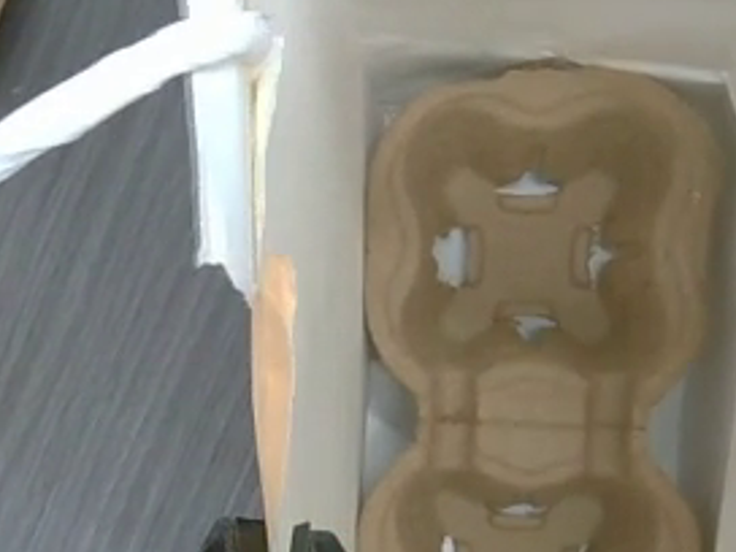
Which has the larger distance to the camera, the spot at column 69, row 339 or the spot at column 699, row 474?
The spot at column 69, row 339.

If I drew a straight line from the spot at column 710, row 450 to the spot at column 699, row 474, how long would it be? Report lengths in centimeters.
0.9 centimetres.

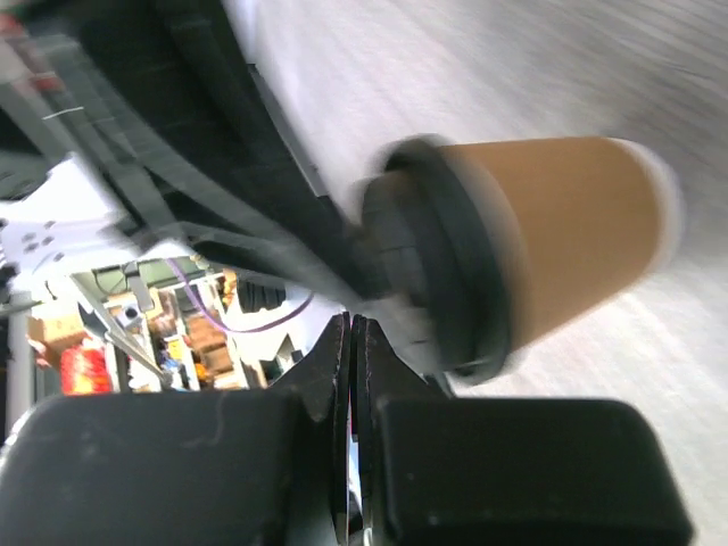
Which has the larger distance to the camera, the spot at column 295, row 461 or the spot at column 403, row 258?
The spot at column 403, row 258.

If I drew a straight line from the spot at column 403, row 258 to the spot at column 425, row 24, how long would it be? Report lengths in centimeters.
20.1 centimetres.

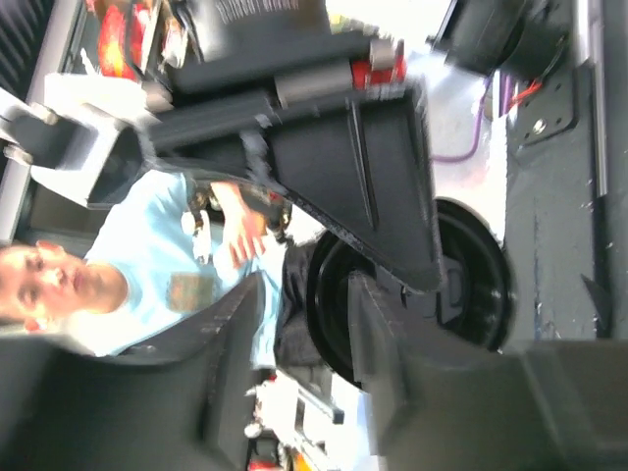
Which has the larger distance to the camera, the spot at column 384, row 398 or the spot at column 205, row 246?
The spot at column 205, row 246.

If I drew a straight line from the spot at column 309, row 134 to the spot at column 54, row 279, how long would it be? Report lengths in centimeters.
85.8 centimetres.

